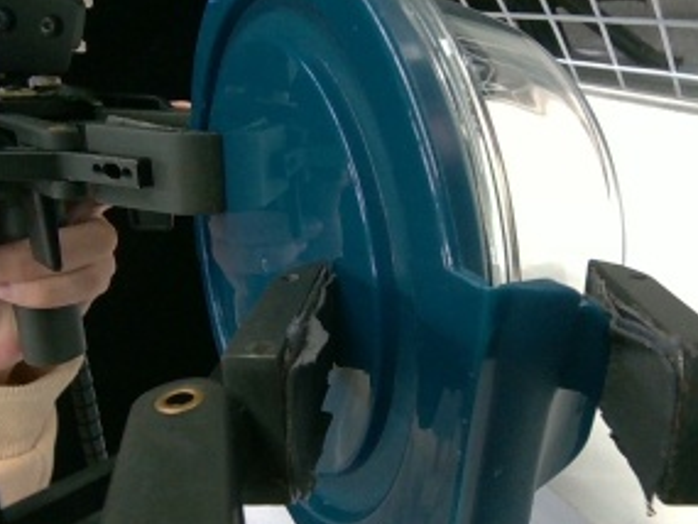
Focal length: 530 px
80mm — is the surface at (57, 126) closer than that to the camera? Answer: no
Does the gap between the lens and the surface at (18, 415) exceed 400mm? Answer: no
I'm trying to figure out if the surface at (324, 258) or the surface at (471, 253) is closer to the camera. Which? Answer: the surface at (471, 253)
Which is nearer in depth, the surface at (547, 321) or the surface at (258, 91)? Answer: the surface at (547, 321)
